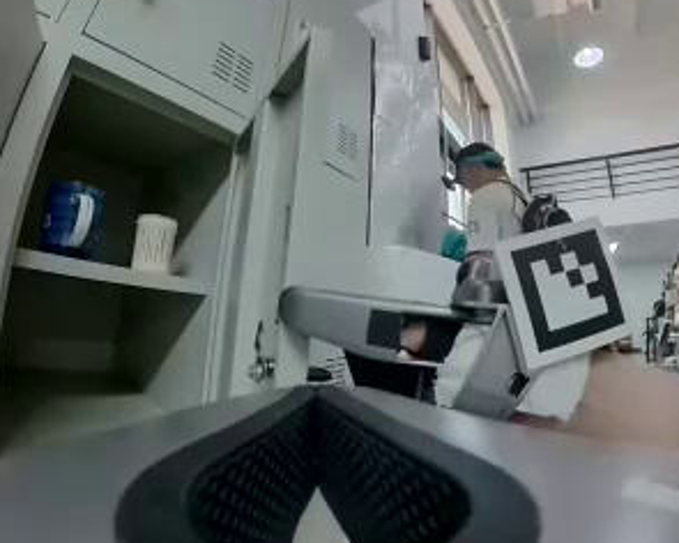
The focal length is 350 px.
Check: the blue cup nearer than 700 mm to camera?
yes
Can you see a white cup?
yes
